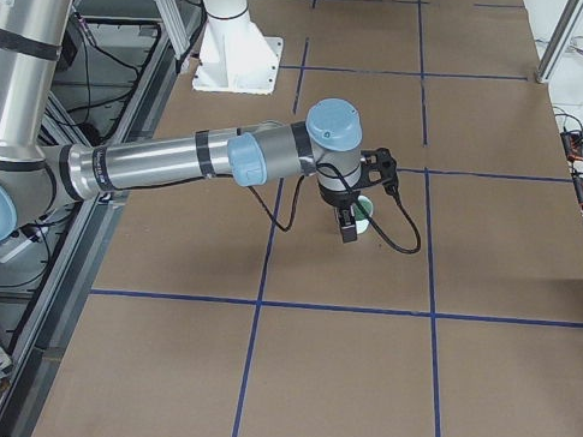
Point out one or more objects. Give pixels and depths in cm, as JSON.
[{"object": "white mounting column", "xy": [232, 54], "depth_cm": 135.9}]
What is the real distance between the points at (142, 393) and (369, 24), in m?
1.33
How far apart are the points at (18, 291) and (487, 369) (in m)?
1.82
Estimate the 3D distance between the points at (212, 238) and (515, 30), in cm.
127.0
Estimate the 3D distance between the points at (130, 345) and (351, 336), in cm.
48.3
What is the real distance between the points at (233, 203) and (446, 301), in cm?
59.3
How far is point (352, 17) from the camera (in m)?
1.64
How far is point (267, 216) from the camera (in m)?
1.15
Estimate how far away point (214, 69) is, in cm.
145.0
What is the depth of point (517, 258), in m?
1.09
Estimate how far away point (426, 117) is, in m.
1.35
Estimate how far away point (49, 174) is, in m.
0.67
